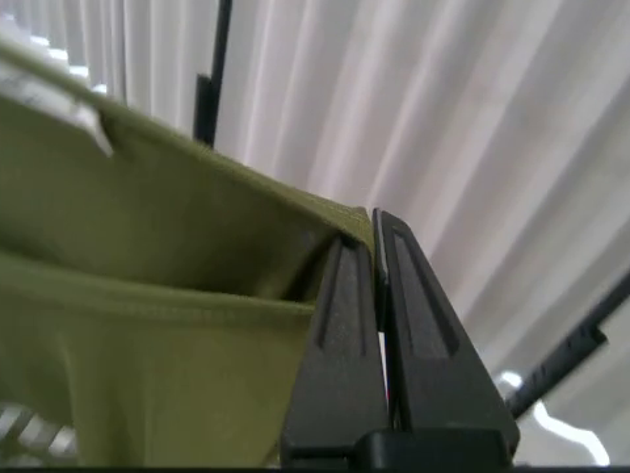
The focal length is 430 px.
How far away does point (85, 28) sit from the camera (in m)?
2.012

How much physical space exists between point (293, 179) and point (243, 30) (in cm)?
55.0

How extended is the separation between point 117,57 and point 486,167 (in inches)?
66.62

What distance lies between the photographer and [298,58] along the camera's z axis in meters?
1.376

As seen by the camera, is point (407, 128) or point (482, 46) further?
point (407, 128)

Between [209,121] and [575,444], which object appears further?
[575,444]

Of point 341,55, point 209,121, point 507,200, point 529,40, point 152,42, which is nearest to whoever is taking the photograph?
point 209,121

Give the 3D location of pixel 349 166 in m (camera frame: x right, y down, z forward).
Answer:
(0.118, -0.236, 1.426)

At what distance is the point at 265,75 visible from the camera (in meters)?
1.522

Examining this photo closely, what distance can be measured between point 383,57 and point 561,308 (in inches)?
33.96

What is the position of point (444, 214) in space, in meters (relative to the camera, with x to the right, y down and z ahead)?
(0.390, -0.065, 1.262)

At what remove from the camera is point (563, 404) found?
1.227 m

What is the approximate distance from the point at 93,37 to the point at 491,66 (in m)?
1.834

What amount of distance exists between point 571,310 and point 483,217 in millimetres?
344

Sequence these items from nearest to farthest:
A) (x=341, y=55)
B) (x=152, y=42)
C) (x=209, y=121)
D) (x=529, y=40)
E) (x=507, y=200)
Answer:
(x=209, y=121), (x=529, y=40), (x=507, y=200), (x=341, y=55), (x=152, y=42)

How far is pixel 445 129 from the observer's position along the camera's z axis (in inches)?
46.32

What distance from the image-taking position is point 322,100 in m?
1.414

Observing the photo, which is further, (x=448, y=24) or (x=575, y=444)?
(x=575, y=444)

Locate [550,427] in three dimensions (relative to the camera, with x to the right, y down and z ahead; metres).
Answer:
(0.728, 0.591, 1.262)

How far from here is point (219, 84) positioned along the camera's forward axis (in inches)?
31.37

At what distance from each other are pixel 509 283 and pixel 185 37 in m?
1.472

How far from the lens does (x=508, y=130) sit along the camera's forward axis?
3.495 ft

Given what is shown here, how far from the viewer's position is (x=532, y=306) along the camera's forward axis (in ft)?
3.855
